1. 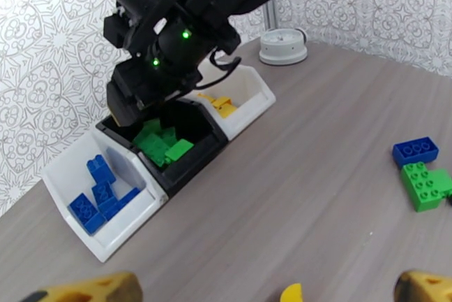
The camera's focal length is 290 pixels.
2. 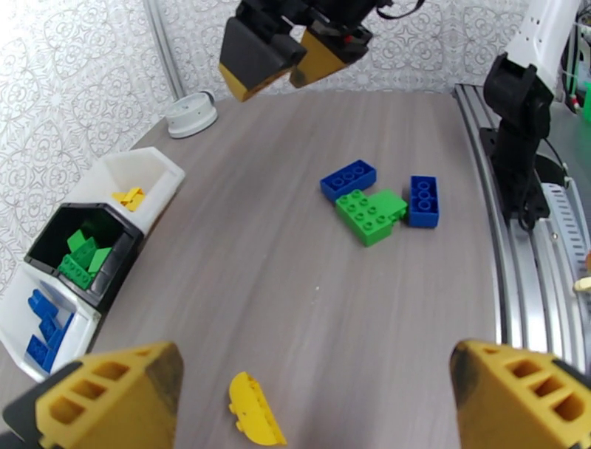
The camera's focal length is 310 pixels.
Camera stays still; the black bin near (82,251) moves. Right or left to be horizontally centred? right
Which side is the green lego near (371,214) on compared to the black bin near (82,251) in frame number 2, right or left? right
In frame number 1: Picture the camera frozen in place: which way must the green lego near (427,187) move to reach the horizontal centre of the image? left
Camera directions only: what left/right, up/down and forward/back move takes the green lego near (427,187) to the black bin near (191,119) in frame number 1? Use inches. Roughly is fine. left 12 / up 4 / forward 4
